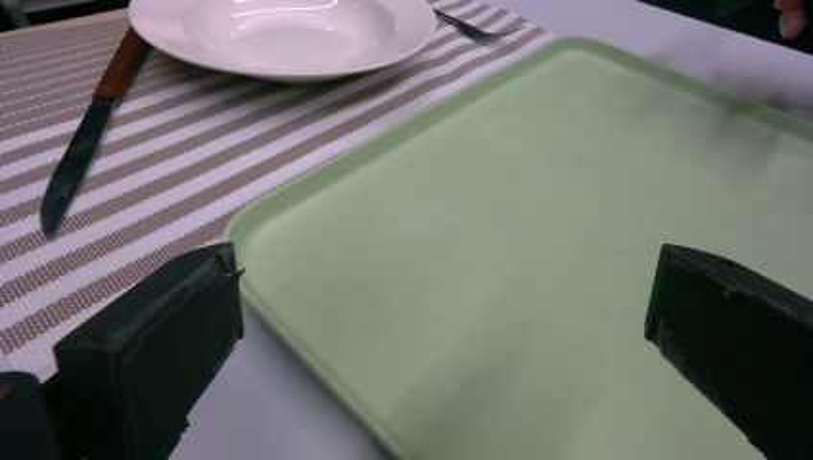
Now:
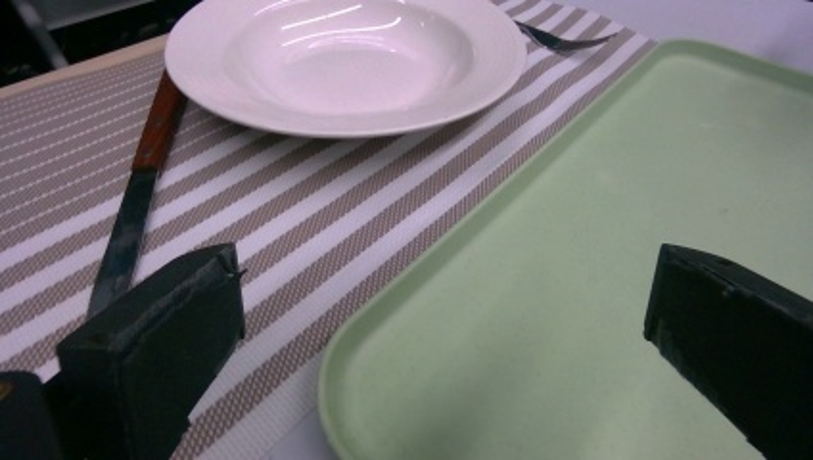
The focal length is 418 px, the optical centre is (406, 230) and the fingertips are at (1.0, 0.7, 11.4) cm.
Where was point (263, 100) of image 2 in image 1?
[211, 50]
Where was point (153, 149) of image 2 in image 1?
[112, 84]
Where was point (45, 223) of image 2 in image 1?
[13, 132]
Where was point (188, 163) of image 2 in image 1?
[144, 99]
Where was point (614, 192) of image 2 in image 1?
[495, 141]
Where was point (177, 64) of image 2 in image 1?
[138, 8]
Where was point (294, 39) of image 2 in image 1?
[245, 12]
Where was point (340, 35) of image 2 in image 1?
[286, 12]
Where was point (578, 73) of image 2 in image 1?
[489, 57]
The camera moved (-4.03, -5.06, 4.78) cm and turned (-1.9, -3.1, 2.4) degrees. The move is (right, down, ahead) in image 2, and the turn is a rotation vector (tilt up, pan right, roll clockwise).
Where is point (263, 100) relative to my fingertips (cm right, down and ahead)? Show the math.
In image 1: (211, 50)
Lens distortion: small
Corrected for the turn = (211, 50) rotated by (1.9, 3.1, -2.4) degrees = (228, 46)
Parallax in y = 46 - 100 = -54 px
Pixels from centre = 46 - 230 = -184 px
Depth = (focal length * move down - pixels from centre * move ahead) / parallax = (418 * (-5.06) - (-184) * 4.78) / (-54) = (-2115.08 - (-879.52)) / (-54) = -1235.56 / (-54) = 22.9 cm
Right of the camera = (x - centre x) * depth / focal length = (263 - 406) * 22.9 / 418 = -7.8 cm
Down from the camera = (y - centre y) * depth / focal length = (100 - 230) * 22.9 / 418 = -7.1 cm
Offset = (right, down, depth) - fingertips = (-7.8, -7.1, 22.9) - (1.0, 0.7, 11.4) = (-8.8, -7.8, 11.5) cm
Is that point where the fingertips would close? no
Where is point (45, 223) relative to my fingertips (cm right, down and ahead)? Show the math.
In image 1: (13, 132)
Lens distortion: small
Corrected for the turn = (13, 132) rotated by (1.9, 3.1, -2.4) degrees = (47, 138)
Parallax in y = 138 - 223 = -85 px
Pixels from centre = 138 - 230 = -92 px
Depth = (focal length * move down - pixels from centre * move ahead) / parallax = (418 * (-5.06) - (-92) * 4.78) / (-85) = (-2115.08 - (-439.76)) / (-85) = -1675.32 / (-85) = 19.7 cm
Right of the camera: about -17.3 cm
Down from the camera: about -0.3 cm
Offset = (right, down, depth) - fingertips = (-17.3, -0.3, 19.7) - (1.0, 0.7, 11.4) = (-18.3, -1.0, 8.3) cm
Is that point where the fingertips would close? no
